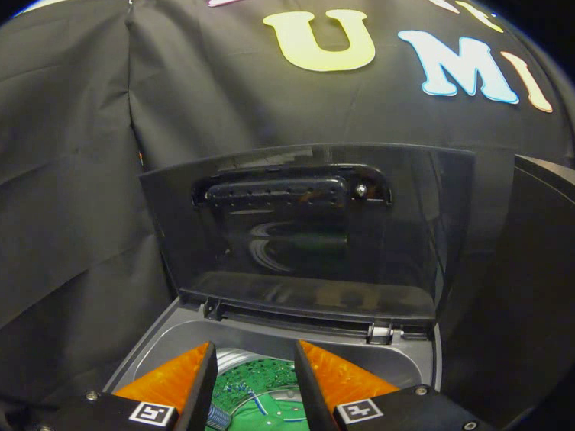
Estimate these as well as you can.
How far away from the viewer does the lid at (x=305, y=231) sit in centimeters? Number only. 25.2
Guess how far the washing machine at (x=160, y=345) is from the lens. Give it in centimeters. Number only. 24.2
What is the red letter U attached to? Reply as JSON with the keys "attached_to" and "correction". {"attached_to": "black cloth", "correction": "The letter U is yellow, not red."}
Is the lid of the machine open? Yes, the lid is open.
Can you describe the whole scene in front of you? A top-loading machine that looks like a washing machine stands in front of you, with its dark see-through cover raised and something green inside. Behind it hangs black cloth decorated with pastel letters. Your two gripper fingers, with orange parts, reach in from the bottom of the view.
Based on this photo, what's the distance between the washing machine at (x=160, y=345) and the lid at (x=305, y=231) in centimeters? Number only. 24.1
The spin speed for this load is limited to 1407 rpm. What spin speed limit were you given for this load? 1407 rpm
